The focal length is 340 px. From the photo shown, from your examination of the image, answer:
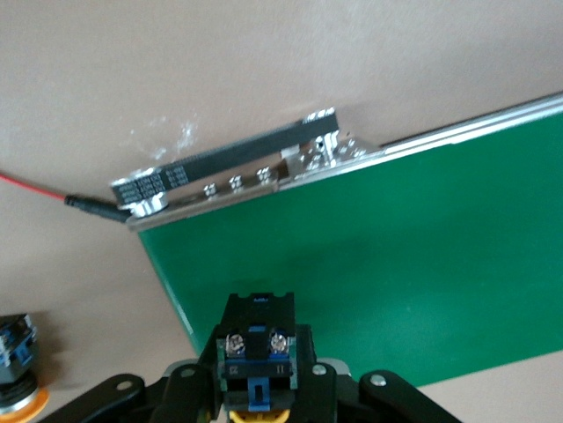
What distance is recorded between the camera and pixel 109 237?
0.803 feet

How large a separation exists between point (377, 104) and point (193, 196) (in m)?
0.133

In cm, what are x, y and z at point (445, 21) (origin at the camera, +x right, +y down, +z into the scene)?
(9.9, -11.9, 20.8)

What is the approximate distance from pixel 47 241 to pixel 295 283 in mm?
187

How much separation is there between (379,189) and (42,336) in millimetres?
284

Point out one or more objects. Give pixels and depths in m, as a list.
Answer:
- button (257, 338): 0.118 m

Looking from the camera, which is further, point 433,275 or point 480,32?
point 480,32

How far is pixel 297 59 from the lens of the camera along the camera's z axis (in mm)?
211

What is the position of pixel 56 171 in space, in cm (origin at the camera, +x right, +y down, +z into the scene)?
(-15.3, -3.0, 22.7)

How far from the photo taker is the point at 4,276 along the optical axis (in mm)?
251

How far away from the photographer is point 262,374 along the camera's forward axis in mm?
119

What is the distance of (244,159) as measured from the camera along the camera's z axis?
18.0cm

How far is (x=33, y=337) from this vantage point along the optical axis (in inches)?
10.47

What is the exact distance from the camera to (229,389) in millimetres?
124

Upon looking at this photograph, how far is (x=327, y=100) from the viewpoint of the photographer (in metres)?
0.220

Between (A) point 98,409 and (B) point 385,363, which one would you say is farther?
(B) point 385,363

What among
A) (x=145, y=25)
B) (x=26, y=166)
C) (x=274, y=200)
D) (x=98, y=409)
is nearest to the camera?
(x=98, y=409)

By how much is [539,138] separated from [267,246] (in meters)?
0.145
